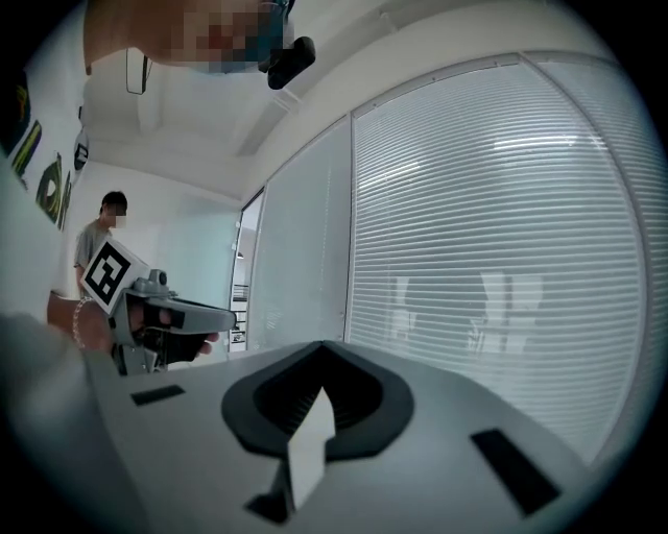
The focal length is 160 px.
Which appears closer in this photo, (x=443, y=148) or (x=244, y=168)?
(x=443, y=148)

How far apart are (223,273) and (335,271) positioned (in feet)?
6.935

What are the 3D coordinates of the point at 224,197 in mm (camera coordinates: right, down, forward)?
(-1676, -1044, 2081)

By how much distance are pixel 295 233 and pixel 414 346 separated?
896 millimetres

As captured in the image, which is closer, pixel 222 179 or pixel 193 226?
pixel 193 226

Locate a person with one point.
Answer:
[97,241]

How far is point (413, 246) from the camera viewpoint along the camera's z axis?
505mm

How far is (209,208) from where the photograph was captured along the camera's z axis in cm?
192.8

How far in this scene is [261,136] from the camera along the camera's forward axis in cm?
201.6

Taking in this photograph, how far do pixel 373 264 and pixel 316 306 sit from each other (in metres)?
0.367

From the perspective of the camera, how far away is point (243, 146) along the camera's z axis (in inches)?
84.08

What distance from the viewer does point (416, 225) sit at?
0.505m

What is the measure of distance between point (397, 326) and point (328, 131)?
1.280 meters

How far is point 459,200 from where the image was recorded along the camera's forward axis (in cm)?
40.7

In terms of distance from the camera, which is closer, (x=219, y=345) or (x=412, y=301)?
(x=412, y=301)

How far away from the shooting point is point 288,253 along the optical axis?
103.6 centimetres

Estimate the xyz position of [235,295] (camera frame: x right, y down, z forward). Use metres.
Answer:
(-1.487, 0.482, 2.179)

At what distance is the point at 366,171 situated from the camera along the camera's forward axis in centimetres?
68.6
